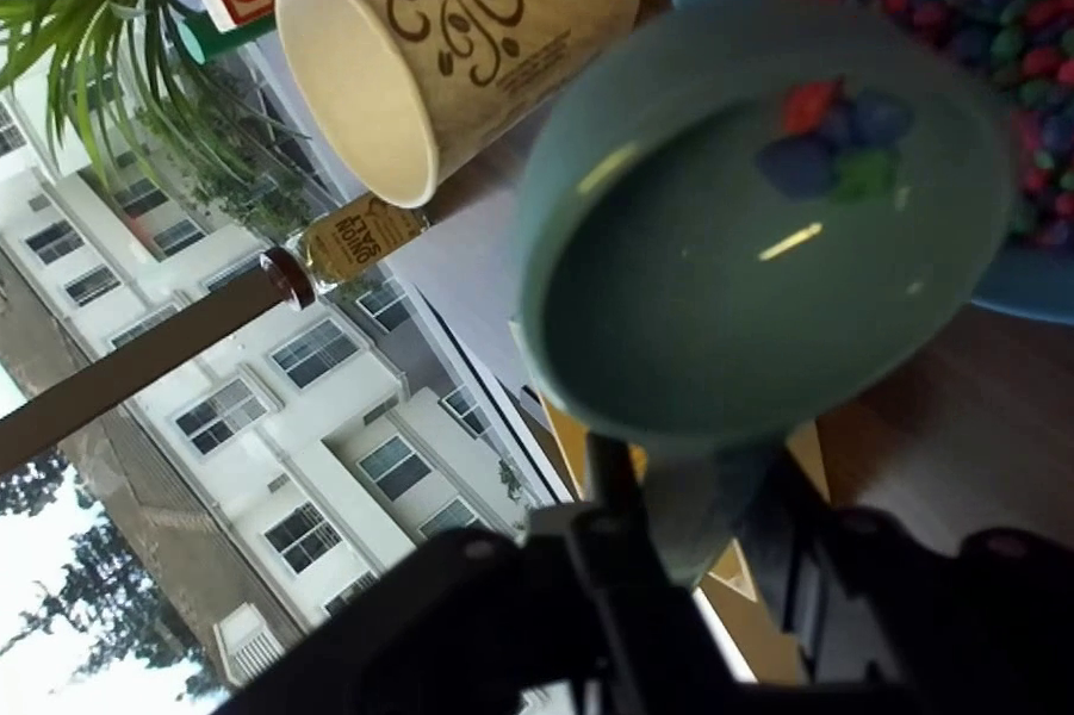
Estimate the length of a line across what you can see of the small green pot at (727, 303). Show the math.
Real size ≈ 6.4 cm
Edge pixels: (614, 436), (878, 18)
Apparent size = √((878 - 614)² + (436 - 18)²) = 494 px
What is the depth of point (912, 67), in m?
0.091
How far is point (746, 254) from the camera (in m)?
0.123
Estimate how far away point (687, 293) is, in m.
0.127
